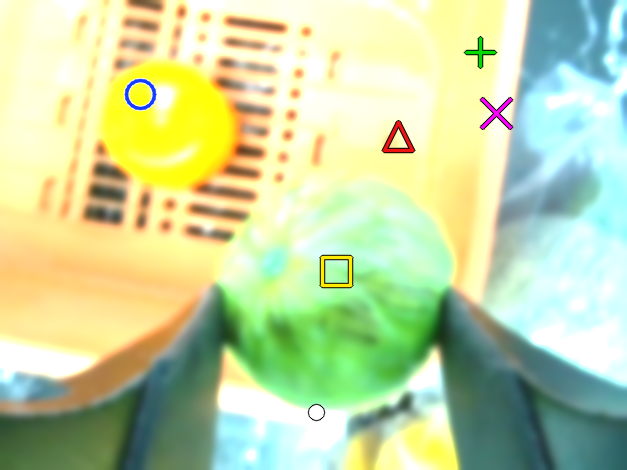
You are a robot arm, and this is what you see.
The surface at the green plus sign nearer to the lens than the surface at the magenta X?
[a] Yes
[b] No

b

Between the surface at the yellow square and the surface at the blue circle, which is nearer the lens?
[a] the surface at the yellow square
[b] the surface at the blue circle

a

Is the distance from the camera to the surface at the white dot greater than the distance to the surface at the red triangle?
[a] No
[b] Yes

a

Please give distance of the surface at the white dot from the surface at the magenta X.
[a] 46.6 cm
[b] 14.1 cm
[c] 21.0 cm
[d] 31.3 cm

b

